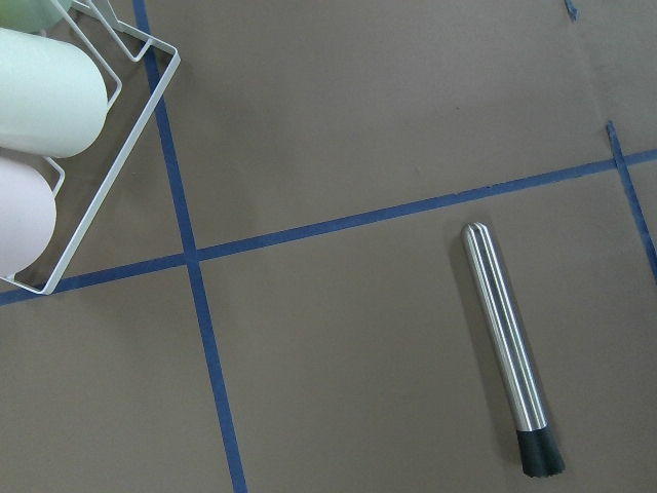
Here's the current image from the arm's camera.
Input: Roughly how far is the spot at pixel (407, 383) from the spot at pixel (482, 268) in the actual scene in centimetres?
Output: Somewhere around 11.5 cm.
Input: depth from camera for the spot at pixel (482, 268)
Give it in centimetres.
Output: Estimated at 40.3 cm.
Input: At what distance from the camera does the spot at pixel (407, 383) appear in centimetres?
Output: It's roughly 39.4 cm from the lens.
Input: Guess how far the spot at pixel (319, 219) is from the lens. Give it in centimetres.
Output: 40.6 cm, roughly.
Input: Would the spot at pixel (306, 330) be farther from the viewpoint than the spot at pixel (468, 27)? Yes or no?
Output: no
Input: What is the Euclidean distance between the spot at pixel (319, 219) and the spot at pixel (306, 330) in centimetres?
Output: Just about 9.4 cm.
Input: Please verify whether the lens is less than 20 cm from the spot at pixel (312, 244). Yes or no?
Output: no
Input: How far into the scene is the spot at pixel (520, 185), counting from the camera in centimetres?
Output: Maybe 43.2 cm.
